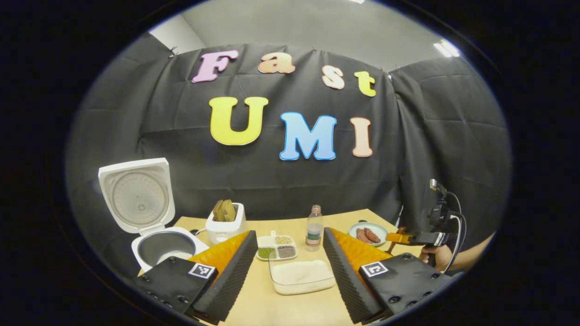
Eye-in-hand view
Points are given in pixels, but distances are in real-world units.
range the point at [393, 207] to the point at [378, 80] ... 43.4 inches.
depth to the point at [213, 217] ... 19.6 inches.
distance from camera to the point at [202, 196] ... 30.3 inches.
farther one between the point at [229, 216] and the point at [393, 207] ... The point at [393, 207].
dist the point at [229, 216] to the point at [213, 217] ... 2.8 inches.
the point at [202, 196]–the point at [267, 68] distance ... 39.9 inches.
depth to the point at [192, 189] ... 29.5 inches.
